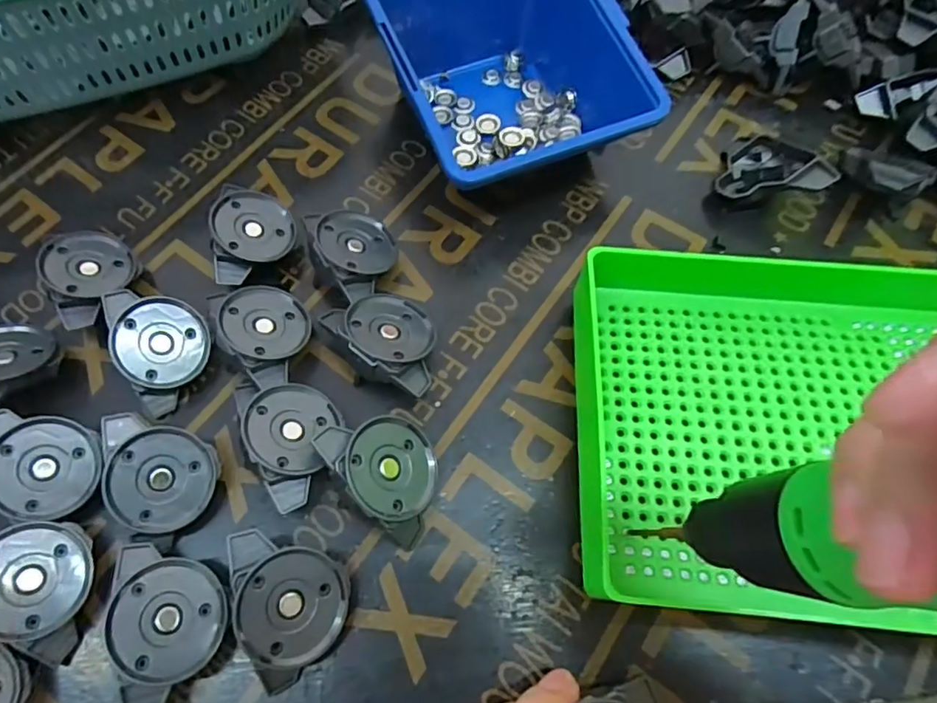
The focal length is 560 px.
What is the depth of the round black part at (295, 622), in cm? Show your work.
Opposite edges: (268, 538), (268, 694)
Actual size ≈ 6.0 cm
Apparent size = 694 − 538 = 156 px
Depth = focal length × actual size ÷ apparent size = 560 × 6.0 ÷ 156 = 21.5 cm
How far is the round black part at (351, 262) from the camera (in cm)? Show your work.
Opposite edges: (311, 254), (398, 254)
Actual size ≈ 4.4 cm
Apparent size = 398 − 311 = 87 px
Depth = focal length × actual size ÷ apparent size = 560 × 4.4 ÷ 87 = 28.3 cm
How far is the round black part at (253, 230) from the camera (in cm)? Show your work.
Opposite edges: (234, 186), (234, 287)
Actual size ≈ 5.2 cm
Apparent size = 287 − 186 = 101 px
Depth = focal length × actual size ÷ apparent size = 560 × 5.2 ÷ 101 = 28.8 cm
